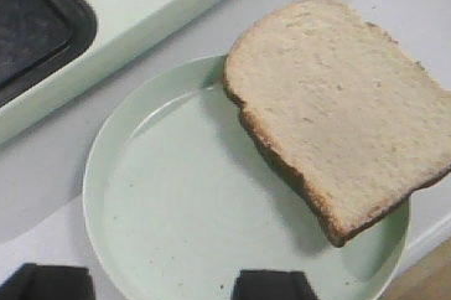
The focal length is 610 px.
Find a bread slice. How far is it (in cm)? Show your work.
Pixel: (350, 115)
Endpoints: (281, 10), (417, 189)
Apparent size = √((417 − 281)² + (189 − 10)²) = 225 px
Actual size ≈ 13.4 cm
Depth = focal length × actual size / apparent size = 610 × 13.4 / 225 = 36.3 cm
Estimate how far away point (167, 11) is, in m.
0.368
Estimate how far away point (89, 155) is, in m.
0.357
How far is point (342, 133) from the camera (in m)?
0.339
